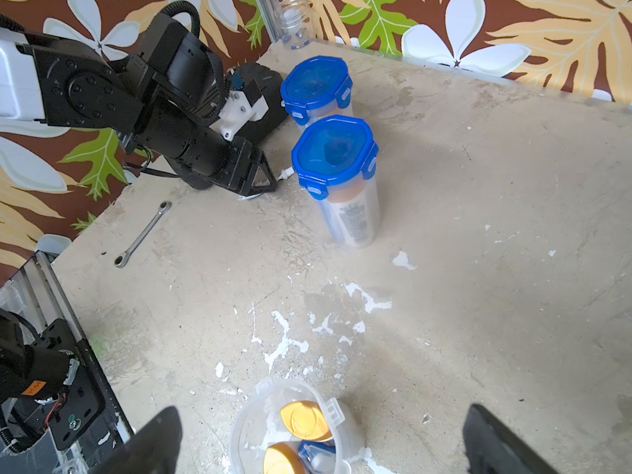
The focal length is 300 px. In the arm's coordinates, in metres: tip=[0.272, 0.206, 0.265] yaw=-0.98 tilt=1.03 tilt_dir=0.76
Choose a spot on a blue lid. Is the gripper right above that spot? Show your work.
Blue lid: pixel (335, 152)
Where the gripper would land: (386, 441)
Gap right in the image ≈ -0.014 m
Gap up in the image ≈ 0.232 m
Image right, in the arm's axes = (cos(yaw), sin(yaw)) = (cos(-0.98), sin(-0.98)) = (0.557, -0.830)
Image up, in the arm's axes = (-sin(yaw), cos(yaw)) = (0.830, 0.557)
Move = gap right × image right + gap up × image up = -0.014 × (0.557, -0.830) + 0.232 × (0.830, 0.557) = (0.185, 0.141) m
Goal = tip + move = (0.272, 0.206) + (0.185, 0.141) = (0.457, 0.347) m
Length of the move = √(0.185² + 0.141²) = 0.233 m
Lined up (within 0.02 m)? 0.233 ≥ 0.02, so no
